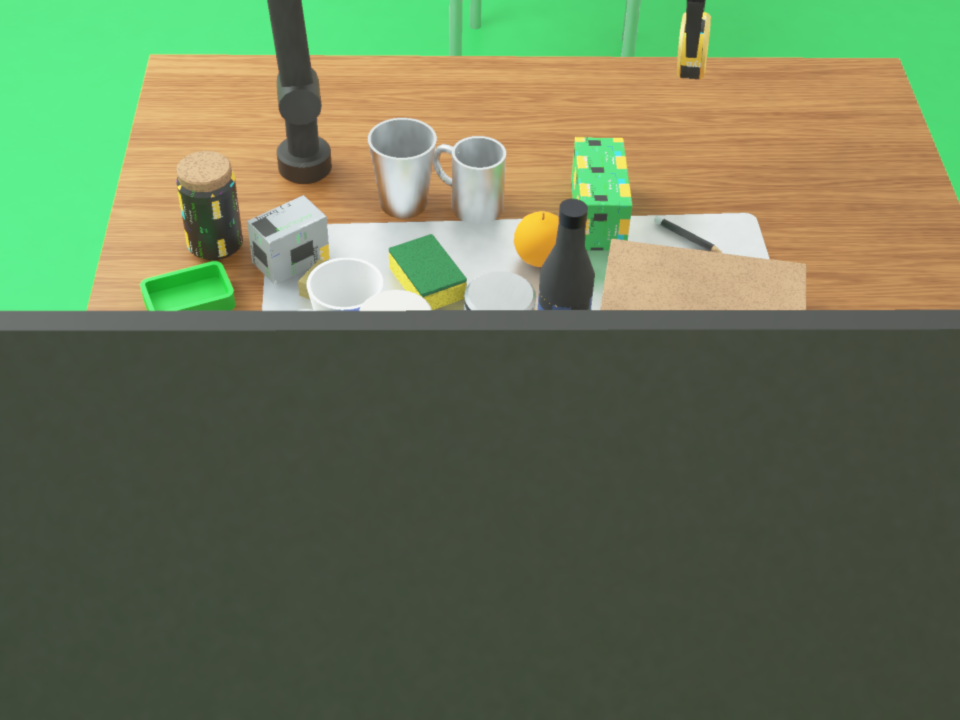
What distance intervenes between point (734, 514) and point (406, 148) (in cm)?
82.2

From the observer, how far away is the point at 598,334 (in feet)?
3.216

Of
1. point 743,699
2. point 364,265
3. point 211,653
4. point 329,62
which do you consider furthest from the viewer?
point 329,62

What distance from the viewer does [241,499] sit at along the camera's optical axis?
3.620 ft

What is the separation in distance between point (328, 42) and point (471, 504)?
2.488m

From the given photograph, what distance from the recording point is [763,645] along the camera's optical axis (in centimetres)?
127.7

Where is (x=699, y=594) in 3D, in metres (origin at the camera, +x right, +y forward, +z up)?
(0.192, 1.215, -0.205)

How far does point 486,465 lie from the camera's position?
42.55 inches

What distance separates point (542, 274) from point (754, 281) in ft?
0.937

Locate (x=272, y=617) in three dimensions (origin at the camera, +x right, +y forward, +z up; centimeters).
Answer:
(-18.3, 122.4, -22.7)

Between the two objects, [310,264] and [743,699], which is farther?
[310,264]

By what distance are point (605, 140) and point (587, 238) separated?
0.144 meters

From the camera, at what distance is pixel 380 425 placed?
1044 millimetres

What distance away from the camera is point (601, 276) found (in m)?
1.719

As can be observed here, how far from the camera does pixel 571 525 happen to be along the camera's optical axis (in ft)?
3.736

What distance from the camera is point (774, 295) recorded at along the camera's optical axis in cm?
162.0

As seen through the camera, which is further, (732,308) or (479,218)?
(479,218)

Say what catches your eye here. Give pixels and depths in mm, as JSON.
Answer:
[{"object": "can", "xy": [697, 63], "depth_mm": 1772}, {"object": "box", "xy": [288, 239], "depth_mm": 1662}]
